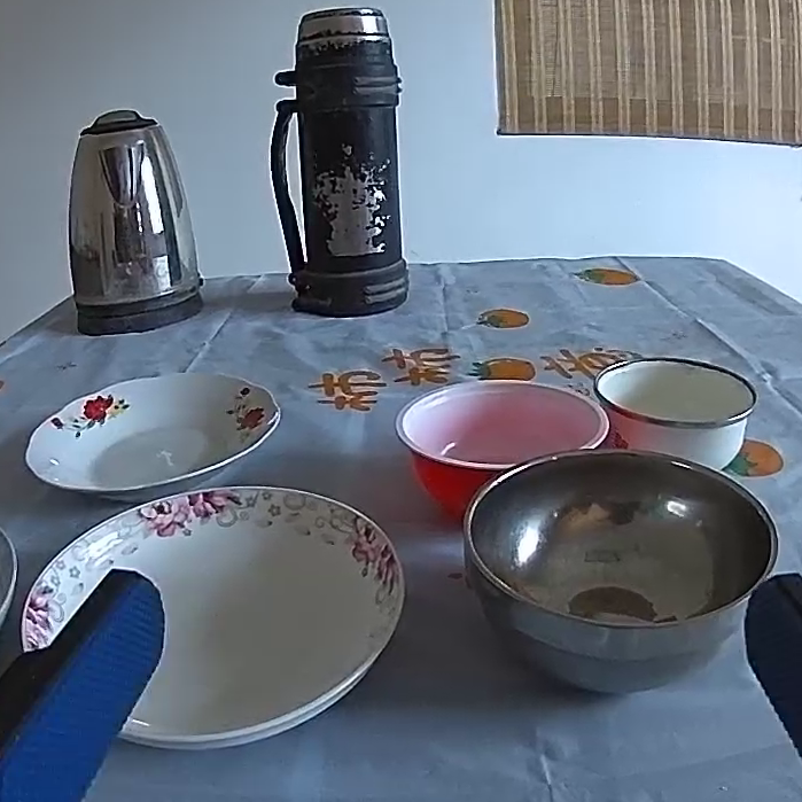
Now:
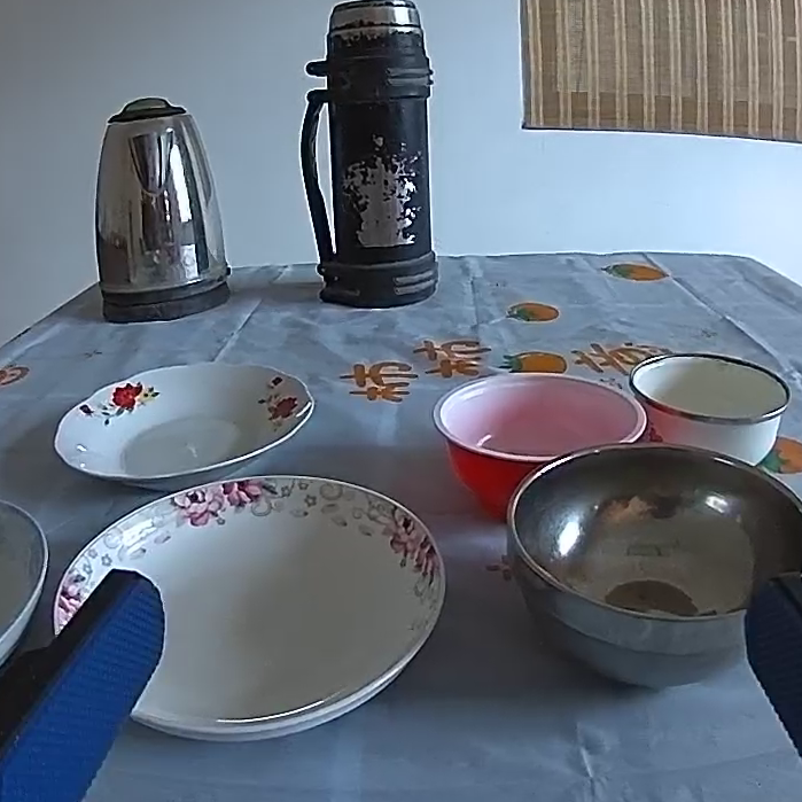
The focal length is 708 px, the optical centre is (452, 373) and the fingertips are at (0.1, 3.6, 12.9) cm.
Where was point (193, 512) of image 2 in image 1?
[159, 523]
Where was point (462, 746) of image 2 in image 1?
[422, 753]
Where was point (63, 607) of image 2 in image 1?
[31, 619]
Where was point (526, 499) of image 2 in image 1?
[483, 507]
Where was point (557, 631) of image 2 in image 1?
[514, 639]
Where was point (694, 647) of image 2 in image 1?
[651, 653]
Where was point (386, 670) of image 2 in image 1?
[344, 679]
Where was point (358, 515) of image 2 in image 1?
[321, 524]
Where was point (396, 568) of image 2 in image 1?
[358, 577]
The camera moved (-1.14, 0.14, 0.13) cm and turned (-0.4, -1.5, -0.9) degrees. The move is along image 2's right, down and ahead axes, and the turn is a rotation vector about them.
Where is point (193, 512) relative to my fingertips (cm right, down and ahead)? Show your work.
Same point in image 1: (159, 523)
Lens distortion: too large to triangulate
Depth ~ 35.0 cm
Right of the camera ~ -13.6 cm
Down from the camera ~ 7.3 cm
Offset = (right, down, depth) - fingertips = (-13.6, 7.3, 35.0) - (0.1, 3.6, 12.9) = (-13.7, 3.7, 22.1) cm
Between the fingers? no
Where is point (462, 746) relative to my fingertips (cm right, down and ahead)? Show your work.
Same point in image 1: (422, 753)
Lens distortion: too large to triangulate
Depth ~ 23.8 cm
Right of the camera ~ 0.4 cm
Down from the camera ~ 13.9 cm
Offset = (right, down, depth) - fingertips = (0.4, 13.9, 23.8) - (0.1, 3.6, 12.9) = (0.3, 10.3, 10.9) cm
Between the fingers? no
